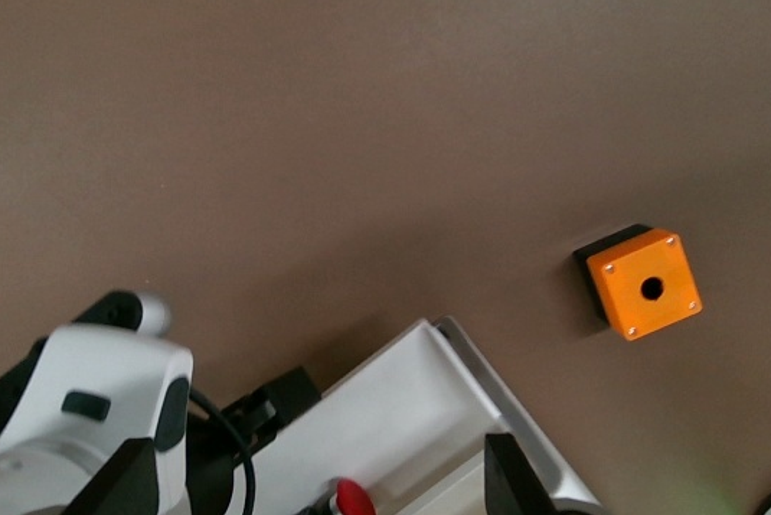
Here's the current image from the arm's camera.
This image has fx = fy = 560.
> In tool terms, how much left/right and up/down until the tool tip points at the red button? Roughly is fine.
I'd say 12 mm to the right and 168 mm down.
